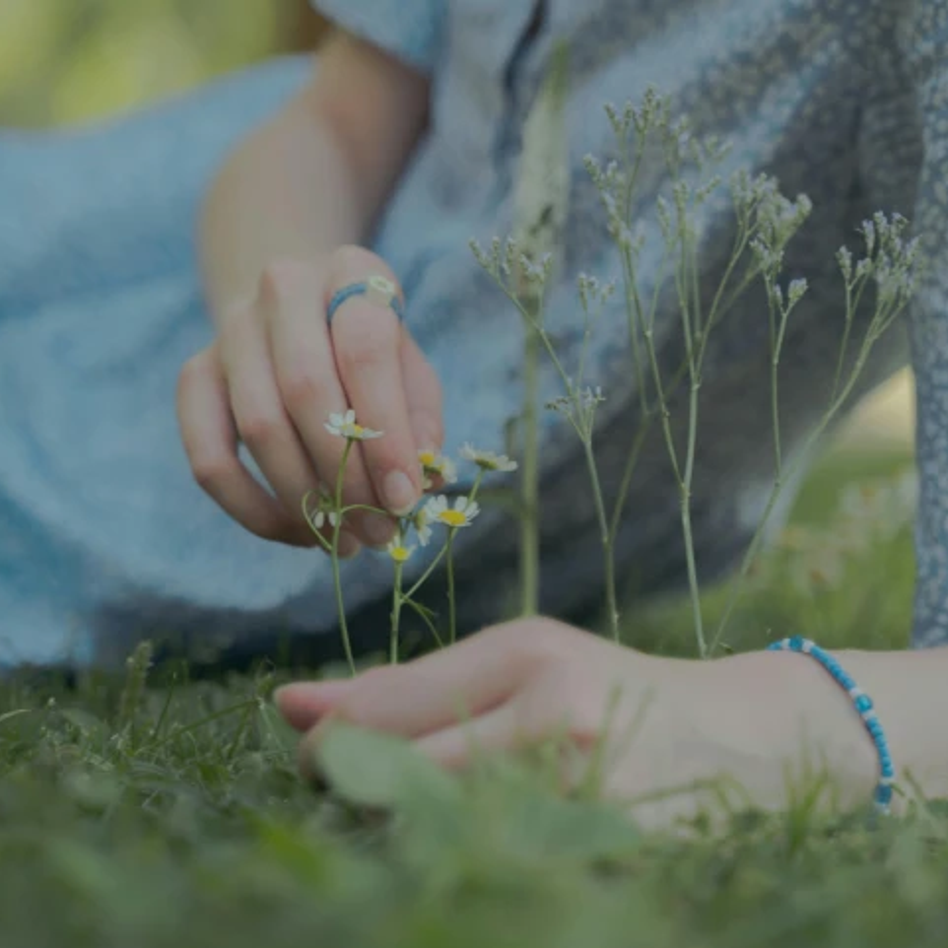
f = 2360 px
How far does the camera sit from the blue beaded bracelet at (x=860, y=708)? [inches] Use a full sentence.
Measured from the camera, the blue beaded bracelet at (x=860, y=708) is 27.6 inches away.
